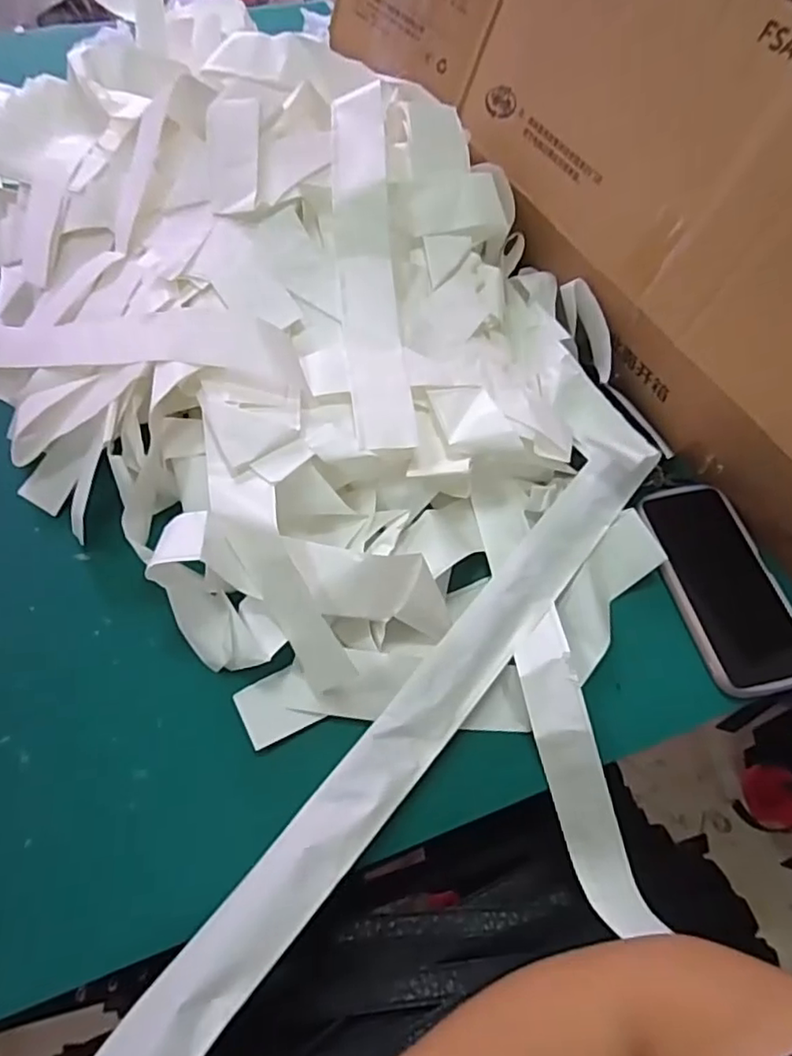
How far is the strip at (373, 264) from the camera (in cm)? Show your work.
Opposite edges: (352, 92), (387, 449)
Real span ≈ 28.5 cm
Span in pixels = √((387 - 352)² + (449 - 92)²) = 359 px
Focal length ≈ 620 px
Depth = focal length × real span / span in pixels = 620 × 28.5 / 359 = 49.2 cm
